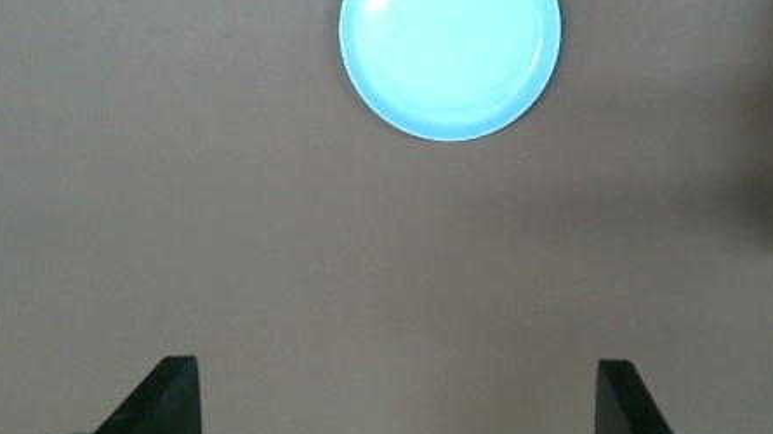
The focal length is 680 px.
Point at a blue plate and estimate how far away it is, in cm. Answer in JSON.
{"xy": [452, 21], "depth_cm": 57.7}
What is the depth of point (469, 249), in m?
0.615
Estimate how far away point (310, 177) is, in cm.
60.6
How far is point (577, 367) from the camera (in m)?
0.631
